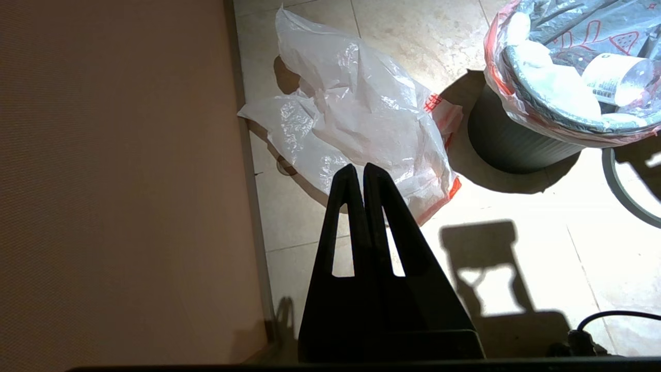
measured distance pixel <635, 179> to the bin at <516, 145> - 33.5 cm
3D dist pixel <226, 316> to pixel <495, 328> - 49.8 cm
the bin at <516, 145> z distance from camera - 56.6 cm
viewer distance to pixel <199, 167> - 46.0 cm
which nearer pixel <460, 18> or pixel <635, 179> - pixel <635, 179>
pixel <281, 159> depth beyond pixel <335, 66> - 14.0 cm
